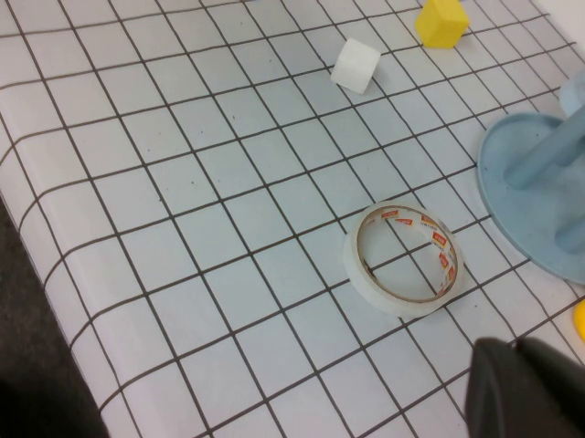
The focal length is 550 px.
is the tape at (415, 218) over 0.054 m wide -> Yes.
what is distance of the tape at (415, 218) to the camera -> 45.6 cm.
